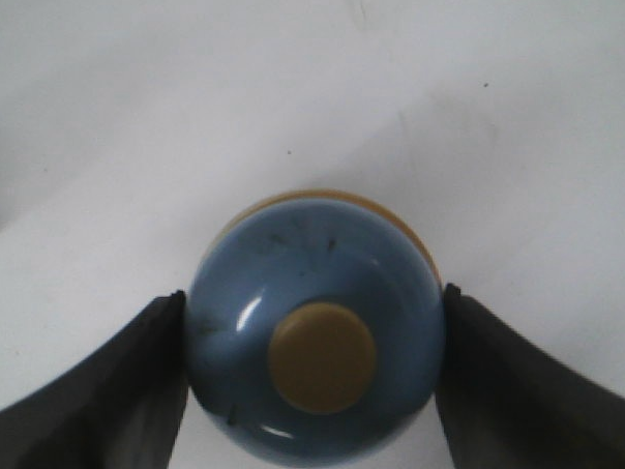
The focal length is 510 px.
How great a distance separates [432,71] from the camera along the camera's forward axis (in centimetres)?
18.9

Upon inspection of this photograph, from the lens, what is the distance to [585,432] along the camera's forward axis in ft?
0.22

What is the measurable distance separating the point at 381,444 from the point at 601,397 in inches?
1.62

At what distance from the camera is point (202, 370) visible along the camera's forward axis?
98 mm

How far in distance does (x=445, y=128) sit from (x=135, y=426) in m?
0.15

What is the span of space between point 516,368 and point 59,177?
155 mm

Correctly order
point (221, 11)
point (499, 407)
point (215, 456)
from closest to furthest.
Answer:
point (499, 407) → point (215, 456) → point (221, 11)

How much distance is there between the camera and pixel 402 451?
0.560ft

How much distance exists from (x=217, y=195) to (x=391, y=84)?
7.6cm

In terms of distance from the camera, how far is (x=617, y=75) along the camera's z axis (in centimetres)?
19.5

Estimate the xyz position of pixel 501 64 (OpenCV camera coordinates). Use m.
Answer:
(0.072, -0.065, 0.192)

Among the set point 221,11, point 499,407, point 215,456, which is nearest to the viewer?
point 499,407

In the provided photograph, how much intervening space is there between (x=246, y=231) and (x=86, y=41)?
12.6 centimetres

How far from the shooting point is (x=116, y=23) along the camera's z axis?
0.18m

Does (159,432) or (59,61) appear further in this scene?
(59,61)

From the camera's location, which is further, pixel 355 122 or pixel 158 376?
pixel 355 122

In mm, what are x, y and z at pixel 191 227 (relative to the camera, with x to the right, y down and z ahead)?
(-42, -3, 175)

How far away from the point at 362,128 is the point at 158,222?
0.261 feet

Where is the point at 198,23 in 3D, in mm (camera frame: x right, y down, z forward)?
(-42, -78, 185)

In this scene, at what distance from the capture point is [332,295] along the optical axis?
0.09 m

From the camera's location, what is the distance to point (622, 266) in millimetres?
185

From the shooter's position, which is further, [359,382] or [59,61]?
[59,61]

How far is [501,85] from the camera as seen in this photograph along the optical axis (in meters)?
0.19
